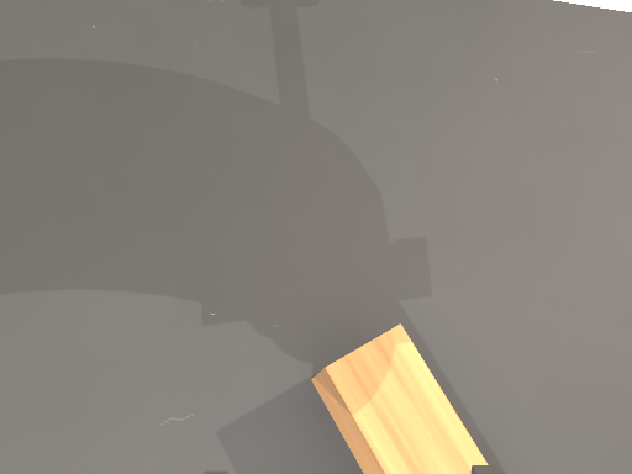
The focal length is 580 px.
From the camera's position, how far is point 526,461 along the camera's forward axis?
27.7cm

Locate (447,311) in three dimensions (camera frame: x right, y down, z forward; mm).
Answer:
(67, 38, 298)

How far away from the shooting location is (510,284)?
12.22 inches

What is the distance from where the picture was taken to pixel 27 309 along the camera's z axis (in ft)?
0.862

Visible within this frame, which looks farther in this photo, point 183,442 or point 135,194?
point 135,194

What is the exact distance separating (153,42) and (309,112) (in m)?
0.096

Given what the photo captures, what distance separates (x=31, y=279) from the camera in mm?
268

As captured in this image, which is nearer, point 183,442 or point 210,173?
point 183,442

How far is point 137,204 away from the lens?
291mm

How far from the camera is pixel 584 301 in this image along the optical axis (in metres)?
0.315

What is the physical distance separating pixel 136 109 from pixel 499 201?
0.677 feet

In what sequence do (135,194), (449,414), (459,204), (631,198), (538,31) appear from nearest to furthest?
(449,414), (135,194), (459,204), (631,198), (538,31)

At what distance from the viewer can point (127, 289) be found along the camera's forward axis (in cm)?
27.4

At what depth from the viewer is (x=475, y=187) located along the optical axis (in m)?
0.330

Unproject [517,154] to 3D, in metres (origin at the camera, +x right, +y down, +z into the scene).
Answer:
(0.119, -0.049, 0.344)

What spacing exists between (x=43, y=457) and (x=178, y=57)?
214 mm

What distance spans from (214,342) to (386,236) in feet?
0.345
